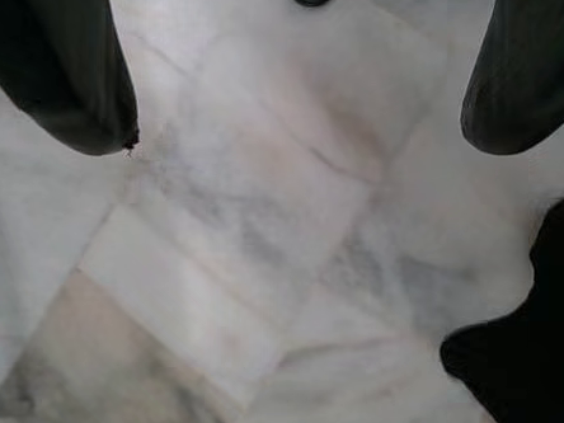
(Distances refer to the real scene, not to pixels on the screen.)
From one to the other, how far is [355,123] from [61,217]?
1.320 ft

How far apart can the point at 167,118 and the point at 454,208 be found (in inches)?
15.41

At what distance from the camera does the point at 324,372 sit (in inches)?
28.52

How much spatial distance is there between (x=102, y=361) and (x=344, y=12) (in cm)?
56.7

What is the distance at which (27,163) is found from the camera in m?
0.66

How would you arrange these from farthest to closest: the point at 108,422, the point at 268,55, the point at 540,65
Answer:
1. the point at 108,422
2. the point at 268,55
3. the point at 540,65

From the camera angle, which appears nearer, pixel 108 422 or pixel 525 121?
pixel 525 121

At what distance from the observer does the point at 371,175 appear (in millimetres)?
666

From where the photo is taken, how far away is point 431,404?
737 mm

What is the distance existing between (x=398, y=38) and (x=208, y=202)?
317mm

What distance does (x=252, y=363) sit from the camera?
72.1cm

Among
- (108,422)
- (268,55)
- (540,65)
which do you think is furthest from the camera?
(108,422)

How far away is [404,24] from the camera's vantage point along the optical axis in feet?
2.04

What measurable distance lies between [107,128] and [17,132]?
65.2 cm

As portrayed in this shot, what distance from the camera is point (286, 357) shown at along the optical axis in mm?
719

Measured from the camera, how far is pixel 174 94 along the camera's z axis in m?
0.64

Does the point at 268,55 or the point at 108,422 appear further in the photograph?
the point at 108,422

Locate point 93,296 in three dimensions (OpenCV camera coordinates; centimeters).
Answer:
(-25.5, 11.4, 70.0)

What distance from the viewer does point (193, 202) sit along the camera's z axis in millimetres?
673

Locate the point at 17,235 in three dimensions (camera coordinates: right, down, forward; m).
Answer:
(-0.351, 0.031, 0.680)

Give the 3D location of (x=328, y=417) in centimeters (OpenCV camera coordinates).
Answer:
(6.5, 29.0, 74.0)

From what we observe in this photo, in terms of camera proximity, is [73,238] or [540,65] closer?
[540,65]

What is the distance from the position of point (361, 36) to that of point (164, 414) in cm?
58.0
